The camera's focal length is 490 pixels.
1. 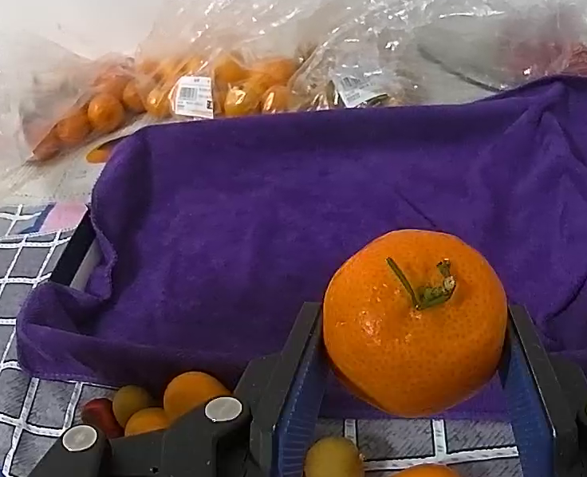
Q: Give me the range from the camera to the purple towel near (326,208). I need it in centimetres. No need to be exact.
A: Roughly 33 centimetres.
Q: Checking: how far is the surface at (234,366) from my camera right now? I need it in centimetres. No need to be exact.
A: Roughly 23 centimetres.
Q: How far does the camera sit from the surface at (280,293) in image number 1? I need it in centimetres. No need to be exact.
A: Roughly 29 centimetres.
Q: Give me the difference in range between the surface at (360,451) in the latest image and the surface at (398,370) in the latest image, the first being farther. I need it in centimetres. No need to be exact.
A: Roughly 12 centimetres.
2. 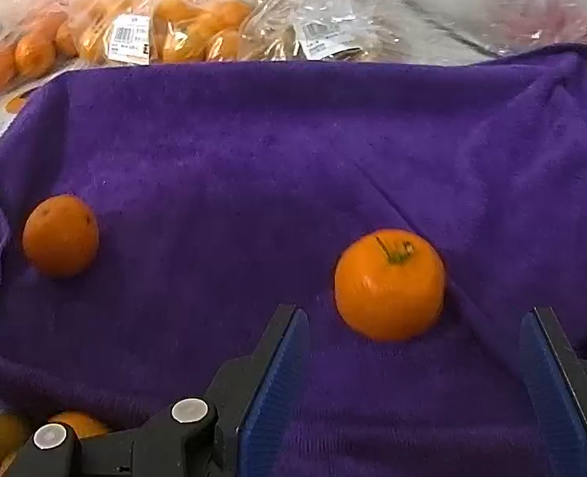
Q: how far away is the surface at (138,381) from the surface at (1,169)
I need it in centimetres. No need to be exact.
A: Roughly 16 centimetres.
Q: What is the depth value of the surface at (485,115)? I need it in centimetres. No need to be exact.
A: Roughly 25 centimetres.
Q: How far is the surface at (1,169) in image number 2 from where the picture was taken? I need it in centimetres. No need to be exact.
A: Roughly 25 centimetres.
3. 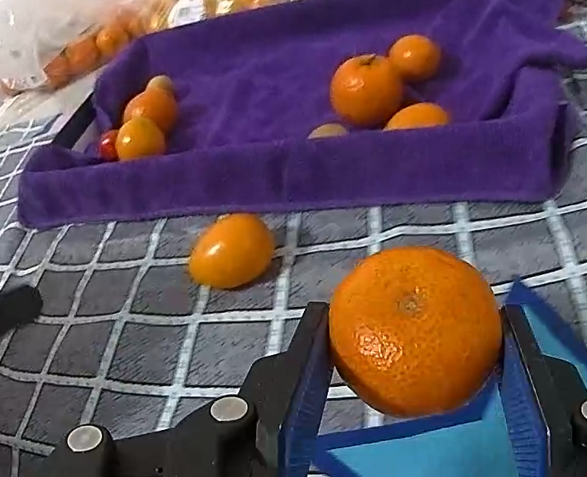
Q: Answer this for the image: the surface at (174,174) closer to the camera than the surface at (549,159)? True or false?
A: False.
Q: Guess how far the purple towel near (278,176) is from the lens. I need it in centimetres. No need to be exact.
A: Roughly 24 centimetres.
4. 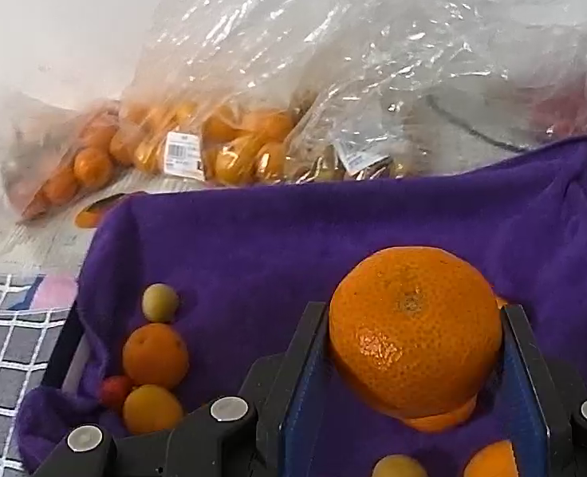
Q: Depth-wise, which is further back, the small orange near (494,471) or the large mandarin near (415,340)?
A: The small orange.
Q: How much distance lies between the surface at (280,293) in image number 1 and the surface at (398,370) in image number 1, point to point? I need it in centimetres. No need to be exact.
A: Roughly 20 centimetres.
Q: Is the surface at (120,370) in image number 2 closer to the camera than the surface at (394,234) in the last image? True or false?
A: True.
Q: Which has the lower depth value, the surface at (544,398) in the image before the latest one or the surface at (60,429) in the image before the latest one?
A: The surface at (544,398) in the image before the latest one.
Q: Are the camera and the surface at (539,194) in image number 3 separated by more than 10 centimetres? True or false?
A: True.
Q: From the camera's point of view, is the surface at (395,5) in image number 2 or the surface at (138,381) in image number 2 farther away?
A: The surface at (395,5) in image number 2.
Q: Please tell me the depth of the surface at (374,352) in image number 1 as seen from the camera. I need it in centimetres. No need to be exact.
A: Roughly 9 centimetres.
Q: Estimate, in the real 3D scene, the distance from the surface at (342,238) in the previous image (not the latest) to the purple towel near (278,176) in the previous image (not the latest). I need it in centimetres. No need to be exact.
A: Roughly 4 centimetres.
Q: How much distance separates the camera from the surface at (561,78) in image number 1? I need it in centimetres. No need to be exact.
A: Roughly 31 centimetres.
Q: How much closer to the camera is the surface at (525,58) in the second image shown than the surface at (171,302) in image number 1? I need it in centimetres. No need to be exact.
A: 4 centimetres.
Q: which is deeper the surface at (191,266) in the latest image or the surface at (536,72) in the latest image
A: The surface at (191,266) in the latest image.
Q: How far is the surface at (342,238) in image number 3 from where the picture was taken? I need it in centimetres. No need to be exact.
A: Roughly 23 centimetres.
